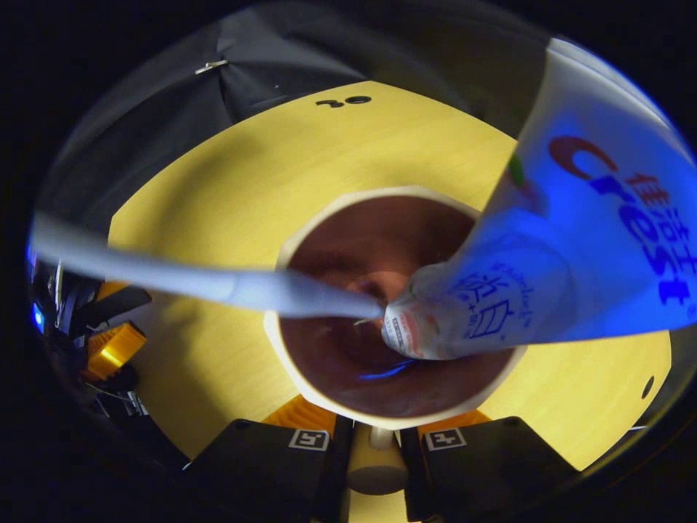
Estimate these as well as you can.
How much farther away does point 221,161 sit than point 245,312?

133 mm

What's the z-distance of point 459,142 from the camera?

269 mm

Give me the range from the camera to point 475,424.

56 mm

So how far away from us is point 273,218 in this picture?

254 mm

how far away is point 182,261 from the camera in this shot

254 mm

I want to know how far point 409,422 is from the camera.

61 mm

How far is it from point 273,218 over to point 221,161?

230 mm

